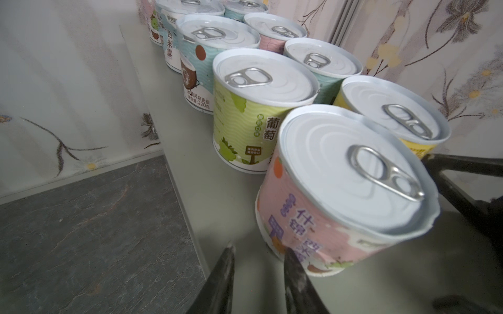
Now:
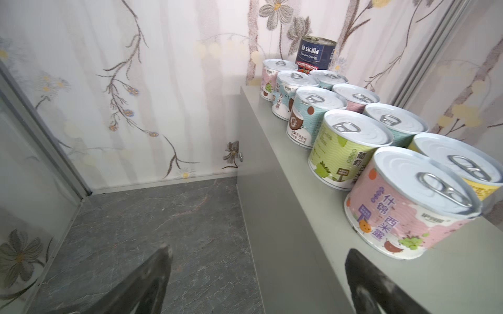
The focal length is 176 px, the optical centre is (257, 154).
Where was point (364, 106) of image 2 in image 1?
[284, 43]
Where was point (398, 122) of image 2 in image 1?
[327, 62]
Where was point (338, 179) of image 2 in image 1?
[250, 161]
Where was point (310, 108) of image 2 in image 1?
[199, 49]
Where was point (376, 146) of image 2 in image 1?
[291, 106]
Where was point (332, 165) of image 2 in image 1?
[236, 142]
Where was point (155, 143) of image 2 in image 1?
[13, 131]
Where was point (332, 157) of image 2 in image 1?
[233, 130]
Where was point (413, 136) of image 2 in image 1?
[341, 81]
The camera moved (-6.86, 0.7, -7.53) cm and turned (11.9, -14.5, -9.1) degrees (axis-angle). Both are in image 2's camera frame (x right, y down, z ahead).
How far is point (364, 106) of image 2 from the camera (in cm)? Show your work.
Same point in image 1: (284, 43)
Lens distortion: small, but non-square pixels can throw off triangulation
Depth ≈ 25.7 cm
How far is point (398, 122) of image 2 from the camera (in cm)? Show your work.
Same point in image 1: (327, 62)
Lens distortion: small, but non-square pixels can throw off triangulation
Depth ≈ 22.4 cm
